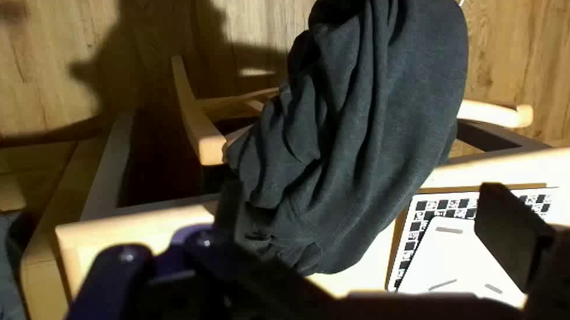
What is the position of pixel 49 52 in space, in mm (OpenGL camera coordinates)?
(-653, 299, -1176)

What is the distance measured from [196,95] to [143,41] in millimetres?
217

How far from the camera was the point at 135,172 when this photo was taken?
0.944 m

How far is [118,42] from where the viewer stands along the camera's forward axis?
3.979 feet

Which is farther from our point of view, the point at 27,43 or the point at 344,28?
the point at 27,43

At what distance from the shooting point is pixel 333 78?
1.377 ft

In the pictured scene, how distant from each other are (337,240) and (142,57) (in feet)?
3.195

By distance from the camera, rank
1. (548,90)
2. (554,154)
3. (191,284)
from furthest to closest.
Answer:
(548,90) → (554,154) → (191,284)

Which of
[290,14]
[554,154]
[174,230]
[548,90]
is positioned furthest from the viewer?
[548,90]

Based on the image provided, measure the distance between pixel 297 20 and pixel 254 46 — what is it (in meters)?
0.158

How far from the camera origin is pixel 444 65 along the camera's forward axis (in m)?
0.431

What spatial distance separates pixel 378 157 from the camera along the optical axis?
1.433 feet

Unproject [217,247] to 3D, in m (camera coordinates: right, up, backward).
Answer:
(-0.018, -0.023, -0.112)

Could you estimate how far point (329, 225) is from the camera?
18.86 inches

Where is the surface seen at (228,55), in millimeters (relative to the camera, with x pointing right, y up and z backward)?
(-175, 322, -1309)

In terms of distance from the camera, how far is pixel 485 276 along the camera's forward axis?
0.812 meters

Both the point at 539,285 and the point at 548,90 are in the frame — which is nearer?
the point at 539,285

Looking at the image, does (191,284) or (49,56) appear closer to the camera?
(191,284)

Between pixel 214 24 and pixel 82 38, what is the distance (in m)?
0.372

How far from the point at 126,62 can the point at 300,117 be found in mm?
959

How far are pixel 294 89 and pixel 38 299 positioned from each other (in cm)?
55.2

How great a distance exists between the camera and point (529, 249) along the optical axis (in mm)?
129

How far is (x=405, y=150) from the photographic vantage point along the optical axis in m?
0.459
